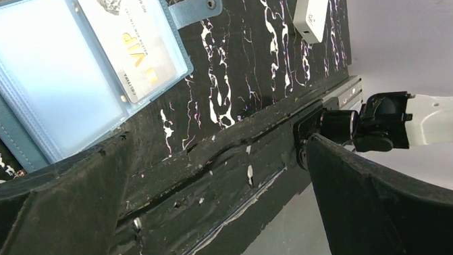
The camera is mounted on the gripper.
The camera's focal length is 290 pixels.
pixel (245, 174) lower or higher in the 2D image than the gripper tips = Lower.
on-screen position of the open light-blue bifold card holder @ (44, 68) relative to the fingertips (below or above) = Above.
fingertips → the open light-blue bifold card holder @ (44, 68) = 11.9 cm.
